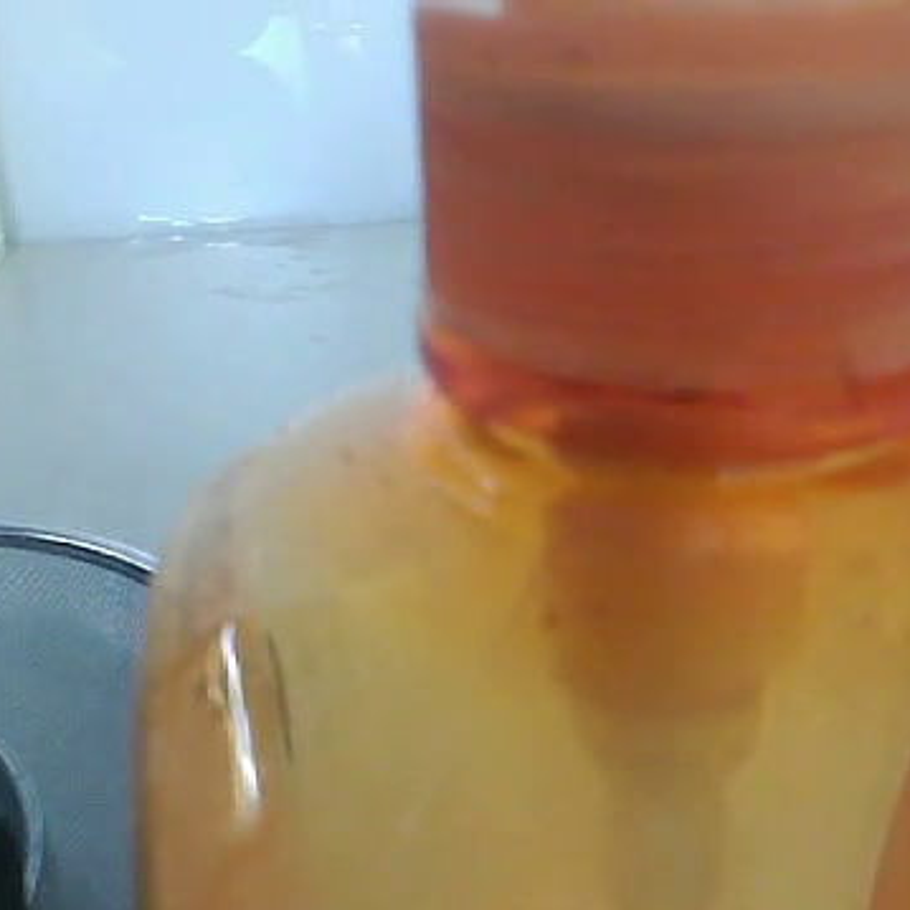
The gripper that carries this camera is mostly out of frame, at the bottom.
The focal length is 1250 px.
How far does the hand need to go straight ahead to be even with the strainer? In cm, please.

18.7 cm.

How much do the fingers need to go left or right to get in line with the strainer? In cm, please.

13.3 cm to the left.

